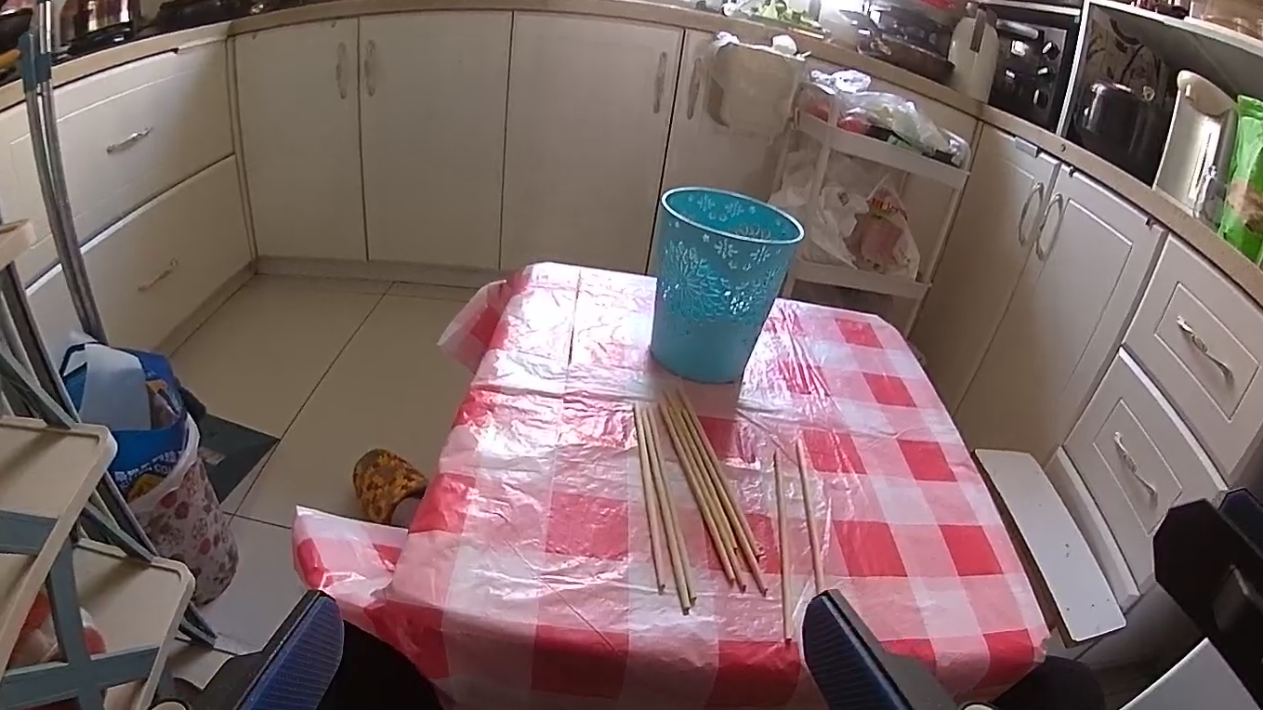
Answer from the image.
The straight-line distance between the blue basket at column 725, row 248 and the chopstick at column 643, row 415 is 158mm.
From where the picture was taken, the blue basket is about 438mm away.
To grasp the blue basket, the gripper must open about 111mm.
